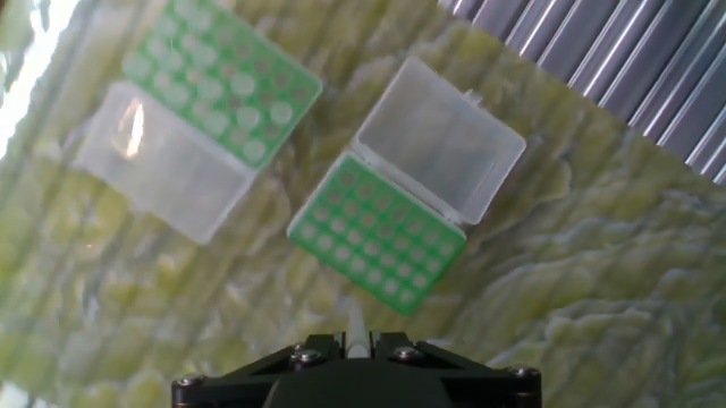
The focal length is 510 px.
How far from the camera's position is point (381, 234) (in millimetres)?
412

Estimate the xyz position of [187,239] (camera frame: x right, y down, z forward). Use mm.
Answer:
(-190, 43, 547)

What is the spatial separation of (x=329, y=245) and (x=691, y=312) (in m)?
0.448

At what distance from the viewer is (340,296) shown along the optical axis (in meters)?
0.569

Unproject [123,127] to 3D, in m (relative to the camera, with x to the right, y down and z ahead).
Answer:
(-0.244, -0.072, 0.517)

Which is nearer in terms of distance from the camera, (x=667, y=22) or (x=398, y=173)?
(x=398, y=173)

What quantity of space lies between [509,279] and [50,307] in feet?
1.652

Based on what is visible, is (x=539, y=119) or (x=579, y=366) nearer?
(x=539, y=119)

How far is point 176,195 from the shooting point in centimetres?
53.5

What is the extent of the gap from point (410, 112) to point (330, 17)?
0.399 ft

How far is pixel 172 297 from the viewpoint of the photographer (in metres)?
0.561

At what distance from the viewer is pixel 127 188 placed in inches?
20.92

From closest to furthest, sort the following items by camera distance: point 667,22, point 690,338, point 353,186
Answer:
point 353,186 < point 667,22 < point 690,338

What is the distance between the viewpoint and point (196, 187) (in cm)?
53.4

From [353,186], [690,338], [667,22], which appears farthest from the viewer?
[690,338]

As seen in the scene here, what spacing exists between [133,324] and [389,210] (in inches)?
13.49

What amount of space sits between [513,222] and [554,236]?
1.91 inches

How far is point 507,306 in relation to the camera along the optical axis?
0.579 m

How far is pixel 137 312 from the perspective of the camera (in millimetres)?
563

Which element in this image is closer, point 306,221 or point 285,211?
point 306,221

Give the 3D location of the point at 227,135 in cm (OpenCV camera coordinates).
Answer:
(-10.5, -4.8, 38.6)

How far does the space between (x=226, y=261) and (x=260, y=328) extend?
0.086 meters

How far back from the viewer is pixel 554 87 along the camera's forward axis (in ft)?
1.721
